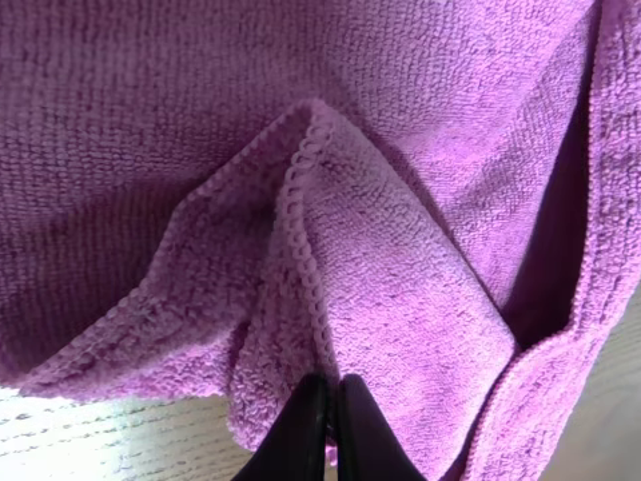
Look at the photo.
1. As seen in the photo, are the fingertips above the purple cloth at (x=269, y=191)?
no
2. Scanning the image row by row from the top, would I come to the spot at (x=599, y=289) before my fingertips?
yes
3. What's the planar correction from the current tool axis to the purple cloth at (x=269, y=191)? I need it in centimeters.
left by 1.3, up by 3.6
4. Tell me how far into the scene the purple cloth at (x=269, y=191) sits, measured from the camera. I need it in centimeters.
10.7
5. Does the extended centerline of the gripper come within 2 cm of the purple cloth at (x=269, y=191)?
no
